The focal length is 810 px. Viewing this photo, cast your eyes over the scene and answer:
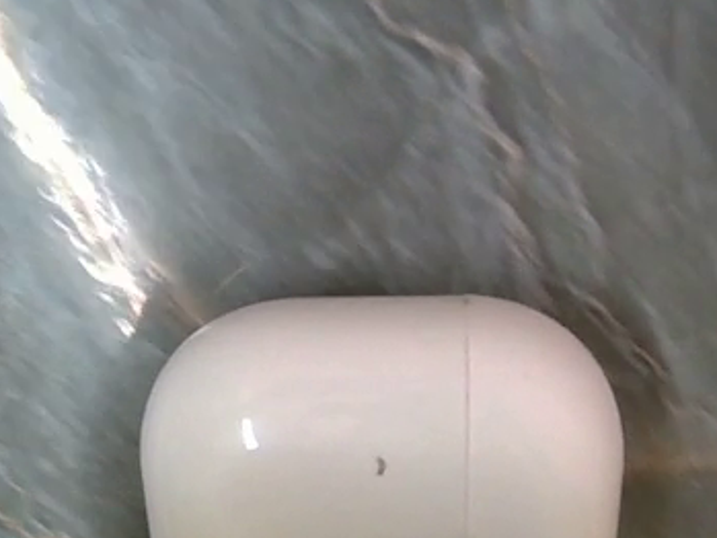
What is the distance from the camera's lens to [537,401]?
0.222ft

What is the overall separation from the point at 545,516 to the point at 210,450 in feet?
0.097

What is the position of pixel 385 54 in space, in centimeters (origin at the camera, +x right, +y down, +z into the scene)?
(0.3, -2.0, 7.7)

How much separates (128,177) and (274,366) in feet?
0.085

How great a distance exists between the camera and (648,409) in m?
0.085

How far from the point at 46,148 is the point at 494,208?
44mm

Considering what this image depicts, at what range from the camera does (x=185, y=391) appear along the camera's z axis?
71 mm

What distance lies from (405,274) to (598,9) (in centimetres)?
3.1

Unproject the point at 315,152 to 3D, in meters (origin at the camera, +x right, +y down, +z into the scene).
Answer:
(-0.004, -0.011, 0.079)

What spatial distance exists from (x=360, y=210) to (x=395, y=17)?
1.8cm

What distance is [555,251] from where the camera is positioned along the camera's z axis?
8.1cm

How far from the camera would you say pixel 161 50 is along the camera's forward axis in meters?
0.078

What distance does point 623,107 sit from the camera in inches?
3.02

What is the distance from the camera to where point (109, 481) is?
9.0 centimetres

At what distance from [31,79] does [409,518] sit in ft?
0.178

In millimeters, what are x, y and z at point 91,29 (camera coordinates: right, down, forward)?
(-25, -22, 77)

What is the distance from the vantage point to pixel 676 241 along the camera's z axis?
0.080 metres

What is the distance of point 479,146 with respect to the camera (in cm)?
7.8
